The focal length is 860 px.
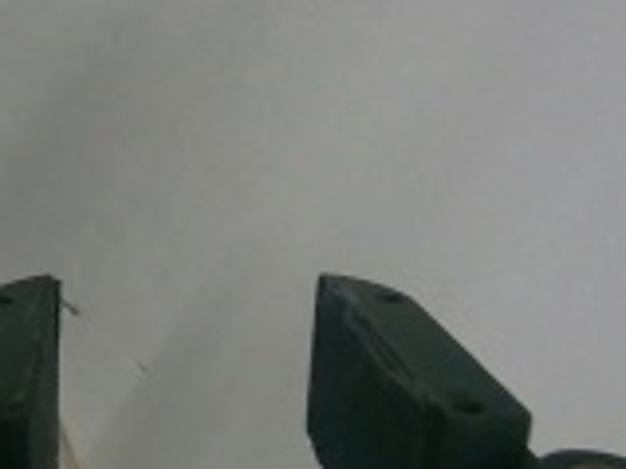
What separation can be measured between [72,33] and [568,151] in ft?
0.37

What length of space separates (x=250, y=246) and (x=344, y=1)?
4.6cm

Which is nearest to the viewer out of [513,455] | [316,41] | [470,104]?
[513,455]

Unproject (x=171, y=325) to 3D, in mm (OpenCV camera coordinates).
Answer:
(-26, 16, 154)

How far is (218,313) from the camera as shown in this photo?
159mm

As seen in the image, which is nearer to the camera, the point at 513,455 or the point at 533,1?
the point at 513,455

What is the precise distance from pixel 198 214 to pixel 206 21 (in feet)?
0.11

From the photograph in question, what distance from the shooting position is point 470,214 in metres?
0.19

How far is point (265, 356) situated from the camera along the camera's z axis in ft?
0.55

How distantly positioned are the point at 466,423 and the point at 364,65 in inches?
4.00

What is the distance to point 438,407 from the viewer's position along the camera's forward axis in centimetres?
7.7

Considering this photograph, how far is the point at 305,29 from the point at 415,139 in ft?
0.11

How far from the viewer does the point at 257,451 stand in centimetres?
17.2

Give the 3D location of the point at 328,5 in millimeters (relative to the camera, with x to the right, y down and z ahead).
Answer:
(2, -40, 159)

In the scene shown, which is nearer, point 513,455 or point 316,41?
point 513,455

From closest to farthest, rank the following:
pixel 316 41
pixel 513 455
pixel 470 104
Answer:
pixel 513 455
pixel 316 41
pixel 470 104

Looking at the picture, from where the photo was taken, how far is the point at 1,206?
13.2 cm

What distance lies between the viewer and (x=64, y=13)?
133 millimetres

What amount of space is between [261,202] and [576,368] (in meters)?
0.10

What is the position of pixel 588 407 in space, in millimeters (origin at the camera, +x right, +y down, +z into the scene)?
(65, 43, 227)

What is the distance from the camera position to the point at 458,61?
178 mm

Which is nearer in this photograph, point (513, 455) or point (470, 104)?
point (513, 455)

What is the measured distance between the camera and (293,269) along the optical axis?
167mm
